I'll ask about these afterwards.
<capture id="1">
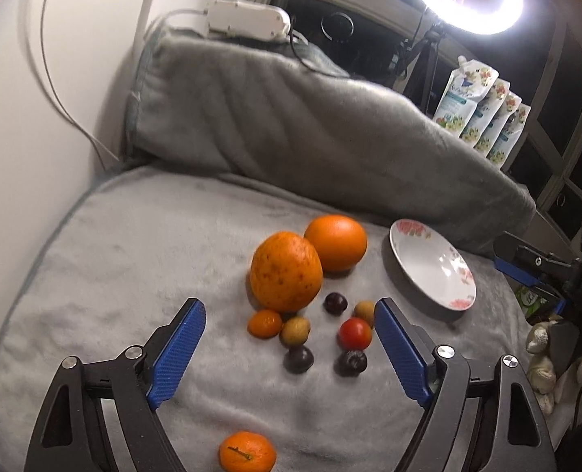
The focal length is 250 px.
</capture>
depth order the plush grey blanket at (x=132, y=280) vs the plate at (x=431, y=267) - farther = The plate.
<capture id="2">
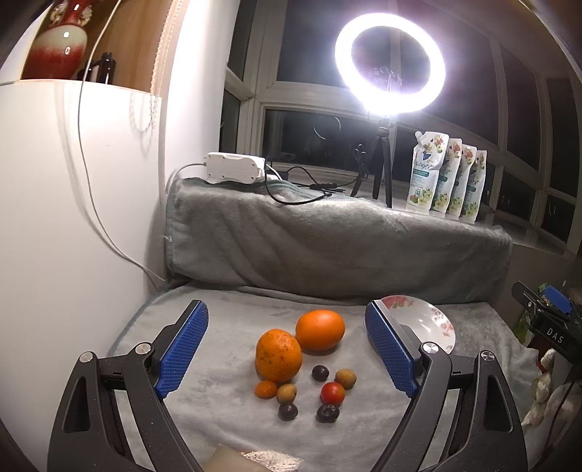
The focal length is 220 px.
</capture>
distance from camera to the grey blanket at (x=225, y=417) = 8 inches.
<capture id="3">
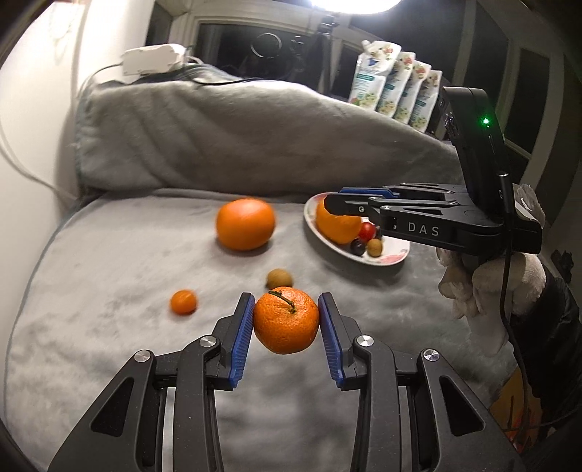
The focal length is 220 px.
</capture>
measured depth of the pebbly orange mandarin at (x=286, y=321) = 4 inches.
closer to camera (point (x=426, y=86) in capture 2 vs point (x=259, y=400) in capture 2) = Point (x=259, y=400) in capture 2.
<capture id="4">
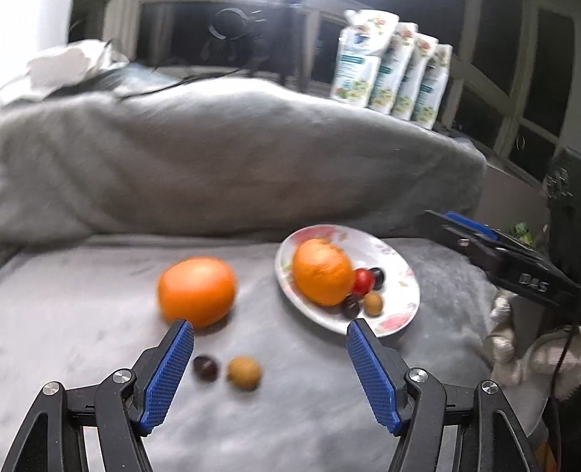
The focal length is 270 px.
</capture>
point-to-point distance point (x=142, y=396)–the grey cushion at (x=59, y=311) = 9 inches.
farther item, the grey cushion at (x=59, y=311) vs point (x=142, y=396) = The grey cushion at (x=59, y=311).
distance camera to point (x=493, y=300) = 14 inches.
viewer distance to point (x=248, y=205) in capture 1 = 13 inches.
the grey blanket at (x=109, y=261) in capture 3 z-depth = 8 inches.
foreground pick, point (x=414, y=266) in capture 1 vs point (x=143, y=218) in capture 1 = Point (x=143, y=218) in capture 1.
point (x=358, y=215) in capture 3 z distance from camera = 7 inches.
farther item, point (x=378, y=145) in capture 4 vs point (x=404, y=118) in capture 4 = Point (x=404, y=118) in capture 4.
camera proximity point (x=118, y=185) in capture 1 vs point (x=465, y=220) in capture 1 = Point (x=118, y=185) in capture 1.
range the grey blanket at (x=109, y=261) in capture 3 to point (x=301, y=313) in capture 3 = 10 inches.
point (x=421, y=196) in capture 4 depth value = 16 inches.
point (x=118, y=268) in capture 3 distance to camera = 8 inches.
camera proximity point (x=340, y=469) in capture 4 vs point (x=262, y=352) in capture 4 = Point (x=340, y=469) in capture 4.
